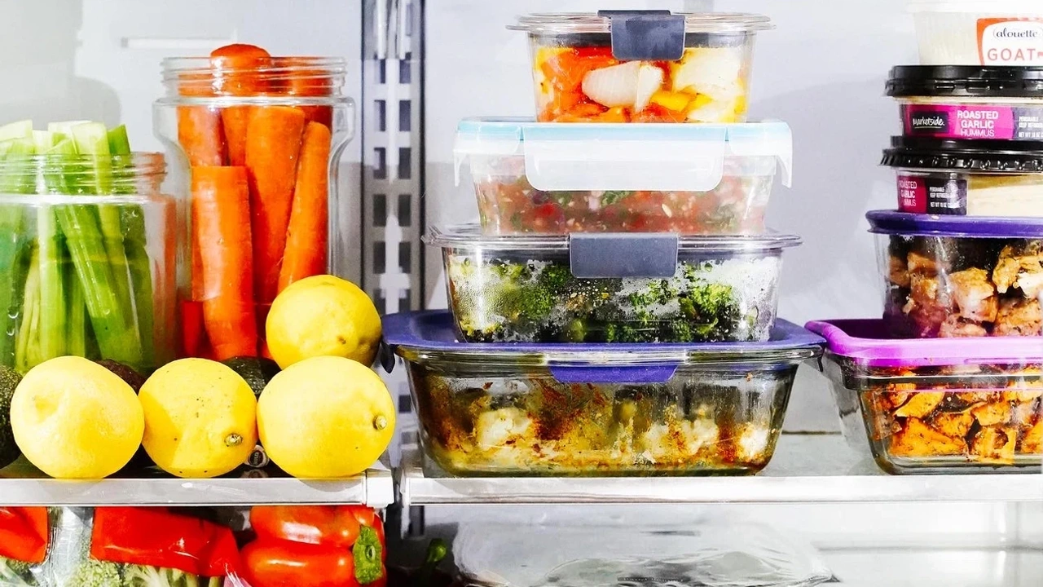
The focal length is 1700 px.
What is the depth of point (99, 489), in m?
0.84
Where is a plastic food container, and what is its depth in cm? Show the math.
Position in the image: (596, 402)
Opposite edges: (415, 399), (785, 405)
Size in the image = √((785 − 415)² + (405 − 399)²) = 370 px
Physical size ≈ 19.2 cm
Depth = focal length × physical size / size in the image = 1700 × 19.2 / 370 = 88.2 cm
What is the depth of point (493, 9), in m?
1.06
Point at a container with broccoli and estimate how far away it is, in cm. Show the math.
Position in the image: (611, 304)
Opposite edges: (449, 292), (774, 294)
Size in the image = √((774 − 449)² + (294 − 292)²) = 325 px
Physical size ≈ 17.0 cm
Depth = focal length × physical size / size in the image = 1700 × 17.0 / 325 = 88.9 cm
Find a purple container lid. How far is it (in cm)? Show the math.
Position in the image: (596, 354)
Opposite edges: (384, 342), (819, 354)
Size in the image = √((819 − 384)² + (354 − 342)²) = 435 px
Physical size ≈ 22.3 cm
Depth = focal length × physical size / size in the image = 1700 × 22.3 / 435 = 87.1 cm
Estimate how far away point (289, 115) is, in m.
0.95
